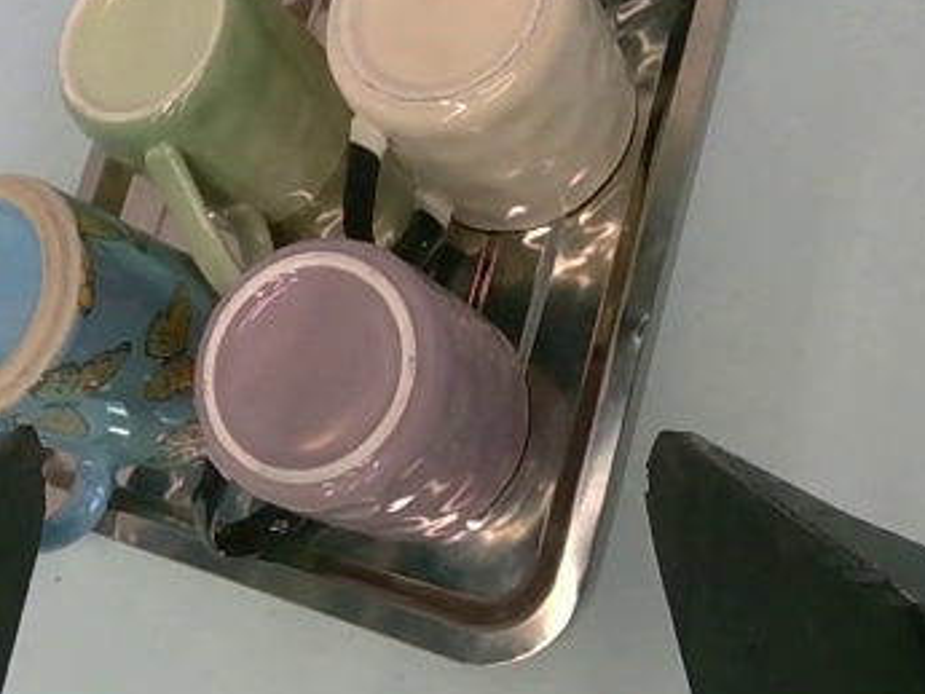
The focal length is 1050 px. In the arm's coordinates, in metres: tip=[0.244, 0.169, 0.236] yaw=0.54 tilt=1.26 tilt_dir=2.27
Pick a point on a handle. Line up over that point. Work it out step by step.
Handle: at (164, 164)
Where the gripper would land: (647, 589)
Gap right in the image ≈ -0.135 m
Gap up in the image ≈ 0.143 m
Image right, in the arm's axes = (cos(yaw), sin(yaw)) = (cos(0.54), sin(0.54)) = (0.858, 0.514)
Image up, in the arm's axes = (-sin(yaw), cos(yaw)) = (-0.514, 0.858)
Move = gap right · image right + gap up · image up = -0.135 · (0.858, 0.514) + 0.143 · (-0.514, 0.858) = (-0.189, 0.053) m
New position = tip + move = (0.244, 0.169) + (-0.189, 0.053) = (0.055, 0.222) m
Length of the move = √((-0.189)² + 0.053²) = 0.196 m
Already lined up (within 0.02 m)? 0.196 ≥ 0.02, so no
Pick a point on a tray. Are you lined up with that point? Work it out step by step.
Tray: at (569, 288)
Where the gripper would land: (647, 589)
Gap right in the image ≈ -0.017 m
Gap up in the image ≈ 0.104 m
Image right, in the arm's axes = (cos(yaw), sin(yaw)) = (cos(0.54), sin(0.54)) = (0.858, 0.514)
Image up, in the arm's axes = (-sin(yaw), cos(yaw)) = (-0.514, 0.858)
Move = gap right · image right + gap up · image up = -0.017 · (0.858, 0.514) + 0.104 · (-0.514, 0.858) = (-0.068, 0.080) m
New position = tip + move = (0.244, 0.169) + (-0.068, 0.080) = (0.176, 0.249) m
Length of the move = √((-0.068)² + 0.080²) = 0.105 m
Lined up (within 0.02 m)? 0.105 ≥ 0.02, so no
